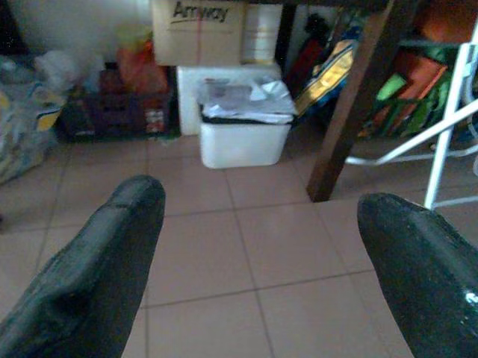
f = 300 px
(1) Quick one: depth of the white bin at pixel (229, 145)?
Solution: Somewhere near 98.3 centimetres.
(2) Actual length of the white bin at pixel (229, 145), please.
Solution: 28.0 centimetres or so.
